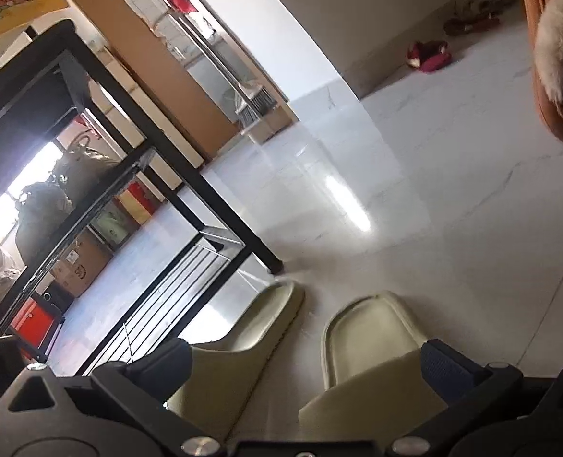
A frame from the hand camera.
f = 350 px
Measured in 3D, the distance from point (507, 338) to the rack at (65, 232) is 47 cm.
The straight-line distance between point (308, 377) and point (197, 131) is 258 cm.
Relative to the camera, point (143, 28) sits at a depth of 237 cm.
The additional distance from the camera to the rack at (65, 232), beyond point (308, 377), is 10 cm.
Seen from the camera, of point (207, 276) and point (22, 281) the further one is point (207, 276).
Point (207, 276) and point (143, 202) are 241 cm apart.
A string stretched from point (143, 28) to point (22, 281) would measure 272 cm.
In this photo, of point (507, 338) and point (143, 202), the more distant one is point (143, 202).
